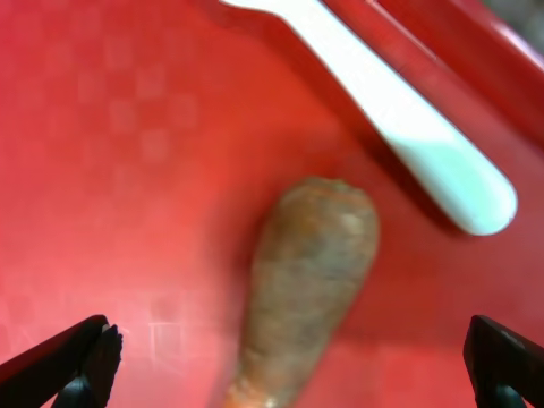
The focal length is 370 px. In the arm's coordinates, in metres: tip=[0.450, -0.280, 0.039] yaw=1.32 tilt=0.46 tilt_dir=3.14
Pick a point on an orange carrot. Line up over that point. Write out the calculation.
Orange carrot: pixel (308, 272)
Where the gripper would land: (290, 328)
Gap right in the picture ≈ 0.005 m
Gap up in the picture ≈ 0.017 m
Picture right, in the arm's axes = (cos(yaw), sin(yaw)) = (cos(1.32), sin(1.32)) = (0.248, 0.969)
Picture up, in the arm's axes = (-sin(yaw), cos(yaw)) = (-0.969, 0.248)
Move = gap right × picture right + gap up × picture up = 0.005 × (0.248, 0.969) + 0.017 × (-0.969, 0.248) = (-0.015, 0.009) m
Target = tip + move = (0.450, -0.280) + (-0.015, 0.009) = (0.435, -0.271) m
Distance to move = √((-0.015)² + 0.009²) = 0.017 m
Lined up already (within 0.02 m)? 0.017 < 0.02, so yes
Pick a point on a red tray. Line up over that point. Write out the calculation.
Red tray: pixel (66, 170)
Where the gripper would land: (290, 328)
Gap right in the picture ≈ -0.092 m
Gap up in the picture ≈ 0.046 m
Picture right, in the arm's axes = (cos(yaw), sin(yaw)) = (cos(1.32), sin(1.32)) = (0.248, 0.969)
Picture up, in the arm's axes = (-sin(yaw), cos(yaw)) = (-0.969, 0.248)
Move = gap right × picture right + gap up × picture up = -0.092 × (0.248, 0.969) + 0.046 × (-0.969, 0.248) = (-0.067, -0.078) m
Target = tip + move = (0.450, -0.280) + (-0.067, -0.078) = (0.383, -0.358) m
Distance to move = √((-0.067)² + (-0.078)²) = 0.103 m
Lined up already (within 0.02 m)? 0.103 ≥ 0.02, so no
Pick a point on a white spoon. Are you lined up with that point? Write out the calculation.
White spoon: pixel (405, 130)
Where the gripper would land: (290, 328)
Gap right in the picture ≈ 0.035 m
Gap up in the picture ≈ 0.058 m
Picture right, in the arm's axes = (cos(yaw), sin(yaw)) = (cos(1.32), sin(1.32)) = (0.248, 0.969)
Picture up, in the arm's axes = (-sin(yaw), cos(yaw)) = (-0.969, 0.248)
Move = gap right × picture right + gap up × picture up = 0.035 × (0.248, 0.969) + 0.058 × (-0.969, 0.248) = (-0.048, 0.048) m
Target = tip + move = (0.450, -0.280) + (-0.048, 0.048) = (0.402, -0.232) m
Distance to move = √((-0.048)² + 0.048²) = 0.068 m
Lined up (within 0.02 m)? 0.068 ≥ 0.02, so no
